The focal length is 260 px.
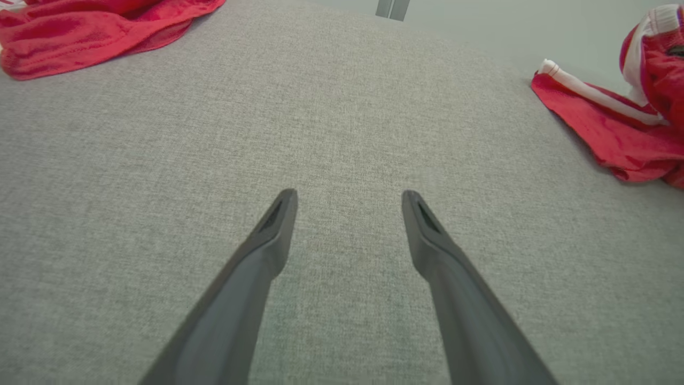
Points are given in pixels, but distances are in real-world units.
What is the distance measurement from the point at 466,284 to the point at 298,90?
0.180 metres

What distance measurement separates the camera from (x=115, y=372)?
0.317 feet

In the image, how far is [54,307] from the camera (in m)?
0.103

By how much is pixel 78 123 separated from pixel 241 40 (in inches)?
5.65

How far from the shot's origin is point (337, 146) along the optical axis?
6.81 inches

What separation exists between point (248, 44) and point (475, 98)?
21.2 cm

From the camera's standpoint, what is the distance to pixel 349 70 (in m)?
0.230

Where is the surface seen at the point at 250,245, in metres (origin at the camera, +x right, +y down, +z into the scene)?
(-0.026, 0.018, 0.076)

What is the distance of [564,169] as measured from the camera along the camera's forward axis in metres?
0.195

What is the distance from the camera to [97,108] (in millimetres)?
161

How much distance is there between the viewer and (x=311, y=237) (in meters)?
0.137

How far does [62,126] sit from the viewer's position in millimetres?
150

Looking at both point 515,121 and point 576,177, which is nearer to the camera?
point 576,177

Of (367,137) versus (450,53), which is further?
(450,53)

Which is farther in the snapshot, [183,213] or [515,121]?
[515,121]

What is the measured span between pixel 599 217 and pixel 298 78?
0.243 m

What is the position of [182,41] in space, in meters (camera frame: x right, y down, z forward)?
(-0.138, -0.124, 0.222)

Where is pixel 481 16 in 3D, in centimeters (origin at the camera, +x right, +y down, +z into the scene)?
(36.1, -43.3, 65.6)

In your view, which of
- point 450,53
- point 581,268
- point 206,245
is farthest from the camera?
point 450,53

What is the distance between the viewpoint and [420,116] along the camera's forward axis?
204 millimetres

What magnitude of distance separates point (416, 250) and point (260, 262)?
0.158ft

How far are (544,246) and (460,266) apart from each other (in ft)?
0.414

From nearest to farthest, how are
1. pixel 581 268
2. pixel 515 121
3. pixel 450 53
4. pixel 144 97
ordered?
1. pixel 581 268
2. pixel 144 97
3. pixel 515 121
4. pixel 450 53
